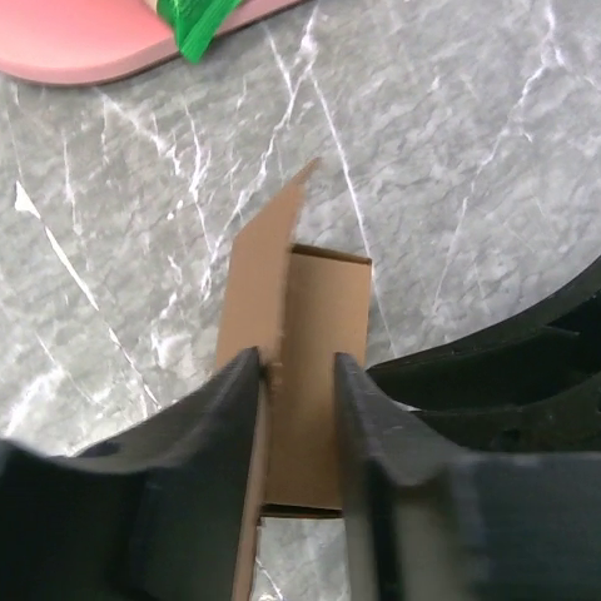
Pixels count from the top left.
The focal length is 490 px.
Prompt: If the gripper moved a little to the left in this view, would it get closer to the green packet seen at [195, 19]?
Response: yes

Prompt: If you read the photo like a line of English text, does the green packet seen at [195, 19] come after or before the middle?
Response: before

